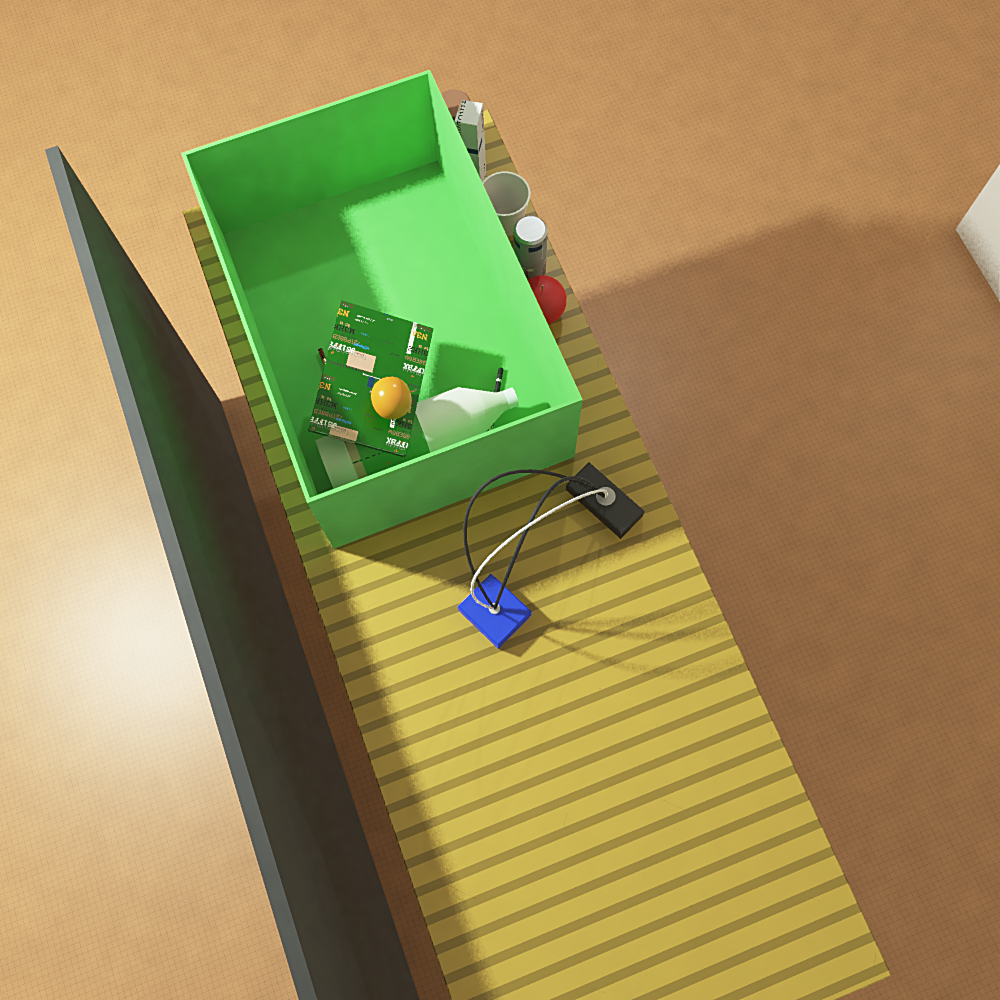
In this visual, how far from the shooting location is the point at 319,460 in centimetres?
170.1

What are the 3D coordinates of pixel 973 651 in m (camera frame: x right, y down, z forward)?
(1.010, 0.323, 2.310)

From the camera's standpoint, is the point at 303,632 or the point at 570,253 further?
the point at 570,253

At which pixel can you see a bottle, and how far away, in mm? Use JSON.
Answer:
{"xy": [426, 433], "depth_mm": 1624}

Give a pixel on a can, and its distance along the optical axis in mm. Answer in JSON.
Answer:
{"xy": [531, 245], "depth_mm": 1675}

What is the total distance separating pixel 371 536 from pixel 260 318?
1.390 feet

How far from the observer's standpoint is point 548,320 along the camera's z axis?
173.4 centimetres

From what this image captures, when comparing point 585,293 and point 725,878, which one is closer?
point 725,878

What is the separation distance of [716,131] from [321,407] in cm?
162.8

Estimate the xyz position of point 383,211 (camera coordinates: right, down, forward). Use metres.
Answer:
(-0.199, -0.492, 1.846)

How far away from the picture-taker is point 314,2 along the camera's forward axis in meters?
2.898

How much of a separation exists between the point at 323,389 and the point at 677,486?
1.085 meters

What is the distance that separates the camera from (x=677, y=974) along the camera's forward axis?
1457 millimetres

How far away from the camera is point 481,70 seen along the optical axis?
281.8cm

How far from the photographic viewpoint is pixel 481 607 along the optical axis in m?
1.594

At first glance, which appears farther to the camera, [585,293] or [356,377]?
[585,293]

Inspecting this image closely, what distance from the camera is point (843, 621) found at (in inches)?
91.93

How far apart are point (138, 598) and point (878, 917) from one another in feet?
5.497

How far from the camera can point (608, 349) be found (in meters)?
2.553
